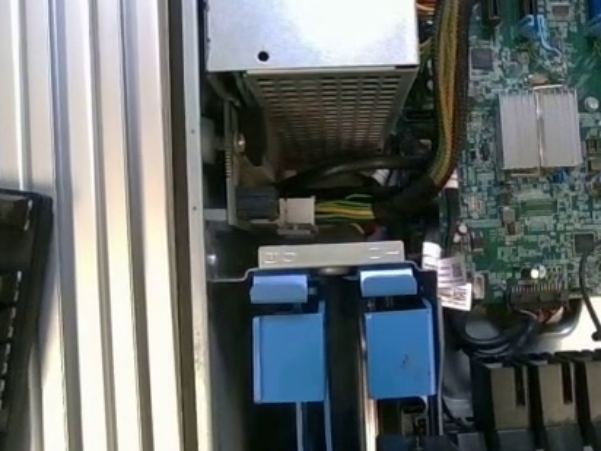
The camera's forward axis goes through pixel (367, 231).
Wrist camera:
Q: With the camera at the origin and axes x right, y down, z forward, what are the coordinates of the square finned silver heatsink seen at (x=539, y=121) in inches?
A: (3.6, -2.3, 12.2)
